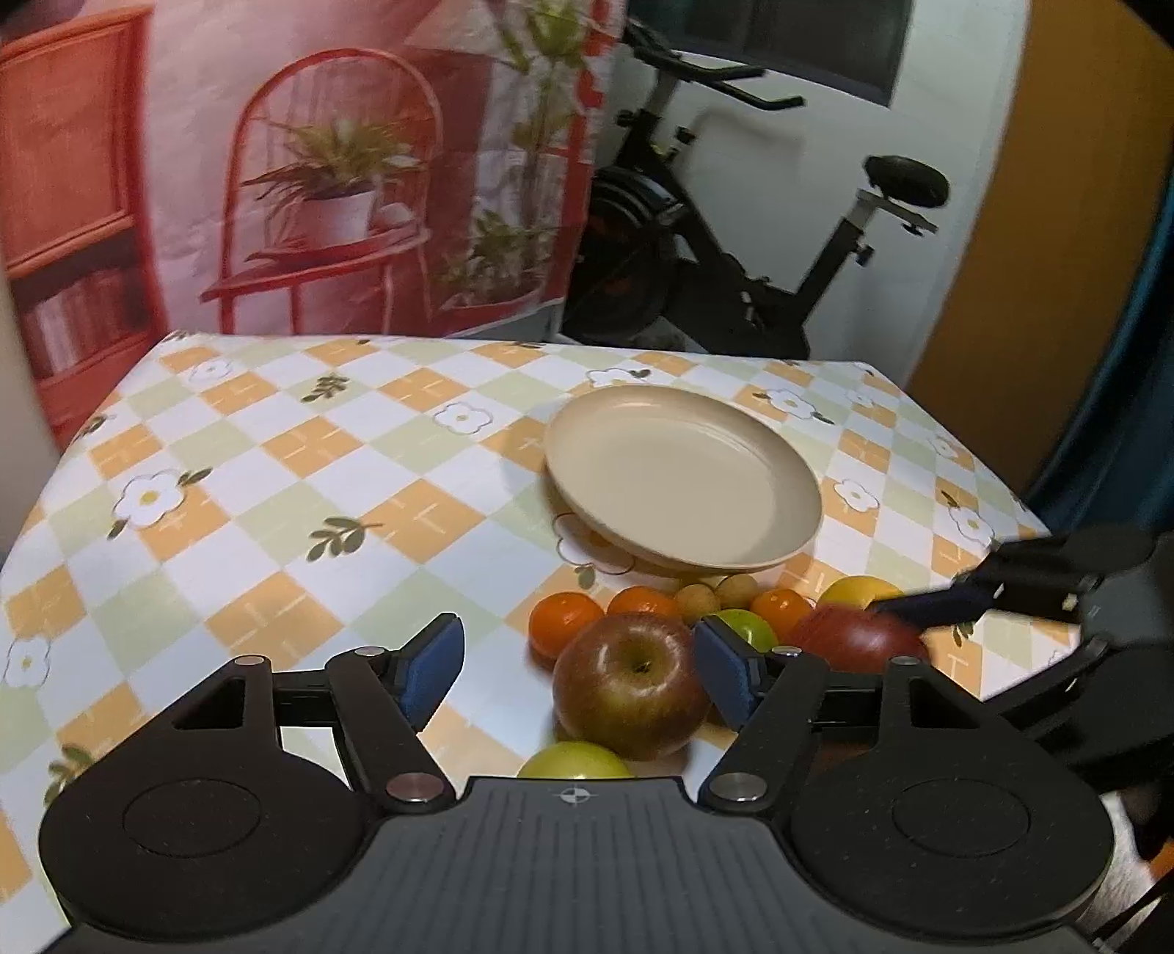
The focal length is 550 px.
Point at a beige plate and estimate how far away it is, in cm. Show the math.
Position in the image: (687, 481)
Endpoints: (545, 435), (818, 526)
Apparent span = sqrt((818 - 545)^2 + (526 - 435)^2) = 288 px
Real span: about 19.0 cm
Distance from the camera = focal length * real span / apparent span = 550 * 19.0 / 288 = 36.3 cm
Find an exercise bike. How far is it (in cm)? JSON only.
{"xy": [629, 279], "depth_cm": 137.7}
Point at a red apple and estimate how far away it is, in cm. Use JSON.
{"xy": [629, 693], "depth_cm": 19.3}
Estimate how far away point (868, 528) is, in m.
0.38
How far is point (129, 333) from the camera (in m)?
0.52
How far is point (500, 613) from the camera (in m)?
0.28
